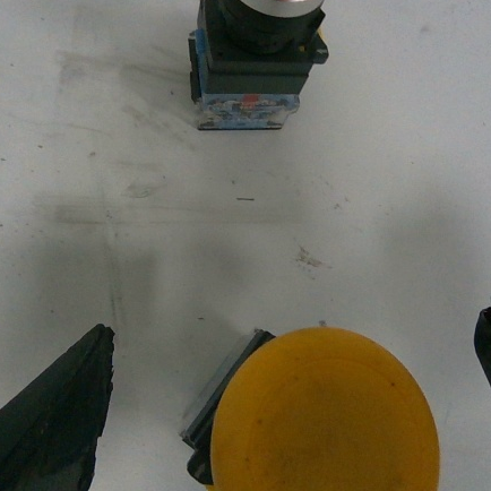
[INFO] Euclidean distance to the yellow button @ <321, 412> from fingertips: 31 mm.
